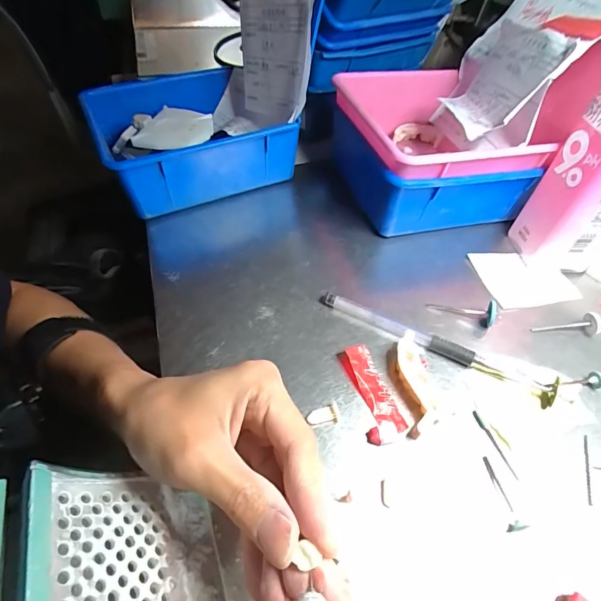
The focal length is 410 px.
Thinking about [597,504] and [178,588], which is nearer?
[178,588]

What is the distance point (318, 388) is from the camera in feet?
0.875

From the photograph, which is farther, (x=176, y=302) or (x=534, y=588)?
(x=176, y=302)

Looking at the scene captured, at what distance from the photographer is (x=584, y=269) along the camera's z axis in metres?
0.353

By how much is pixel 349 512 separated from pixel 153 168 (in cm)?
29.0

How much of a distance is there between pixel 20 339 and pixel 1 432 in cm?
7.2

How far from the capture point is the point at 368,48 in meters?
0.423

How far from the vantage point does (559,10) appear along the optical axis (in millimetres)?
344

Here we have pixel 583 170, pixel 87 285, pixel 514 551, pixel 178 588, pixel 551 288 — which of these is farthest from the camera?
pixel 87 285

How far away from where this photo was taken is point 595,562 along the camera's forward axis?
211 mm

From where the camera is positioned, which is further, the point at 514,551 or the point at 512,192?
the point at 512,192

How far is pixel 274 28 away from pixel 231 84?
11.4 cm

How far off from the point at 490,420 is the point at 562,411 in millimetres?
52

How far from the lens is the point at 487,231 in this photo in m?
0.390

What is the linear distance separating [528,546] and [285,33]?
41.2 centimetres

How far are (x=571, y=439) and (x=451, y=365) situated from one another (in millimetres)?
82

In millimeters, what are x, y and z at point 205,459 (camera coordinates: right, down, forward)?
(-40, 67, 171)

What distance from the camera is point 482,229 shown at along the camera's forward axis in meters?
0.389

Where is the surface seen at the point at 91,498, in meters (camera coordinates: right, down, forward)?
(-0.094, 0.089, 0.183)

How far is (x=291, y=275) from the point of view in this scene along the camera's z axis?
0.335 meters

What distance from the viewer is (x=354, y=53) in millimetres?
417

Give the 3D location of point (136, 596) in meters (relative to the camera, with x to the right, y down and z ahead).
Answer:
(-0.069, 0.125, 0.172)

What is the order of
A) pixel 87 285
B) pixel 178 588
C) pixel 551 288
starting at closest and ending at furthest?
1. pixel 178 588
2. pixel 551 288
3. pixel 87 285
